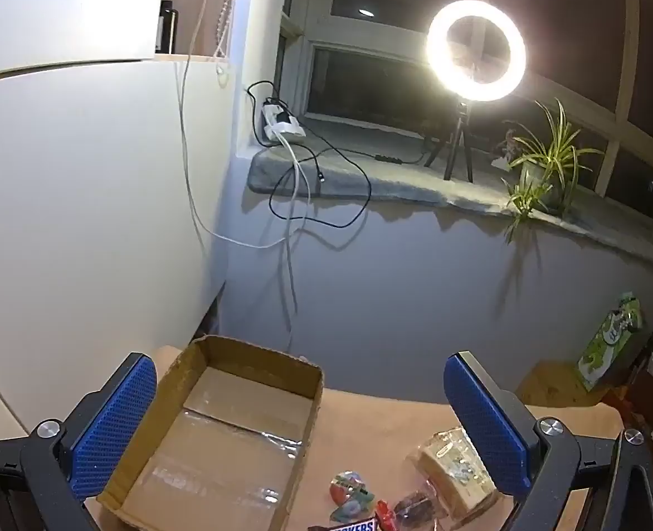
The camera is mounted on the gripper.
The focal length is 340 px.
greater camera distance (the surface at (447, 468), the surface at (217, 191)) ... The surface at (217, 191)
cardboard box pixel ... (219, 448)
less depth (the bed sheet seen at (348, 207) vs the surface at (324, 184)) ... Can't see any bed sheet
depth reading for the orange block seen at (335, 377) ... Not in frame
